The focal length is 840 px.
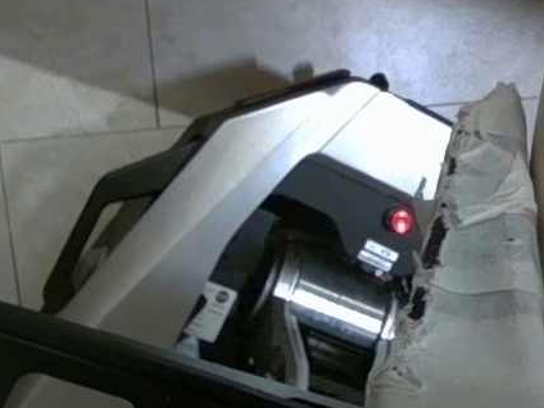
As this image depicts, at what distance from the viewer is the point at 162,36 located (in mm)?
1087

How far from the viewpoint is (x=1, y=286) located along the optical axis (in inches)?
43.78

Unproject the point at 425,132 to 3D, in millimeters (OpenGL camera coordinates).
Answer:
(165, 76, -893)

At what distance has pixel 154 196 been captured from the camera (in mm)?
903

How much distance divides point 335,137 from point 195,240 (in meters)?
0.175

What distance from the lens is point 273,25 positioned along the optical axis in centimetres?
110.3

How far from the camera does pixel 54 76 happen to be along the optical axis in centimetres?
107.9

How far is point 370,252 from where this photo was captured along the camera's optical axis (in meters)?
0.917

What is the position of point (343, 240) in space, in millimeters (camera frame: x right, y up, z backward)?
(79, -40, -911)

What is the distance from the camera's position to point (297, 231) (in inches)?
36.57

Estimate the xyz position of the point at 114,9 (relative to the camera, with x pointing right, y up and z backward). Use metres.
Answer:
(-0.182, 0.236, -1.074)

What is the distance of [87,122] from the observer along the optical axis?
43.13 inches

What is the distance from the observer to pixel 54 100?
42.70 inches

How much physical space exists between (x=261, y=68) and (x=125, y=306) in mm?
380
